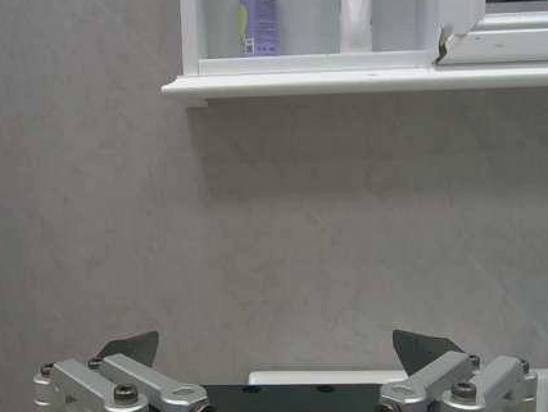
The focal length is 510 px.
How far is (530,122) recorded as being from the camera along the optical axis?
2.103 ft

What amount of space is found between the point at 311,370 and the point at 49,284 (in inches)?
14.92

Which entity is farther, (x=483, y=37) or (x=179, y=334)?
(x=179, y=334)

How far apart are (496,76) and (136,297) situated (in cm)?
50.9

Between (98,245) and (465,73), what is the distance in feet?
1.622

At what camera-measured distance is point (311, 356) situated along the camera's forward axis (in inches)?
26.73

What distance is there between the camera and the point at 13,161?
0.662 metres

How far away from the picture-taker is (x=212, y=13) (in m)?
0.639

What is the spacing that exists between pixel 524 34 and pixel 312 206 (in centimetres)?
29.9

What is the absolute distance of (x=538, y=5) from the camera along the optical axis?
580 millimetres

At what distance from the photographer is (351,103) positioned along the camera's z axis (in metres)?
0.644

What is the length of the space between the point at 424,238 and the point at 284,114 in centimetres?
24.0

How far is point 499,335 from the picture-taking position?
669 millimetres

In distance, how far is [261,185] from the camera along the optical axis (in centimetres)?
65.8

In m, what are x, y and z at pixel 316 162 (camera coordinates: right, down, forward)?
(0.053, -0.055, 0.652)

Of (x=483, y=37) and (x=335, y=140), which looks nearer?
(x=483, y=37)

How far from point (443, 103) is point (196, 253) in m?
0.368

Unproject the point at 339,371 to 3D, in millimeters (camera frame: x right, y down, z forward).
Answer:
(88, 224, 676)

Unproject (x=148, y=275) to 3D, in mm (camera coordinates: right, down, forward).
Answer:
(-171, 94, 674)

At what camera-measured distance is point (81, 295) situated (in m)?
0.679
